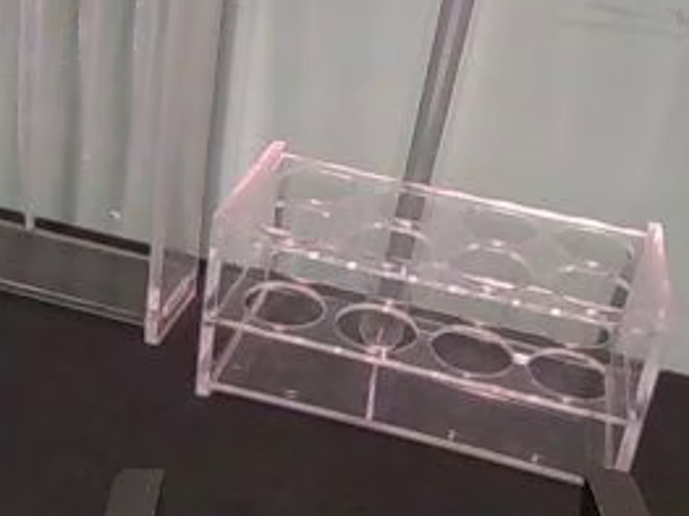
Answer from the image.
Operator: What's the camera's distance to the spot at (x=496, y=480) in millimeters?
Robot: 363 mm.
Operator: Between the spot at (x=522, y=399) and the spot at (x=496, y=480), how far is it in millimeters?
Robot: 29 mm.
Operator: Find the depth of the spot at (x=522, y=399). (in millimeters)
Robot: 368 mm.
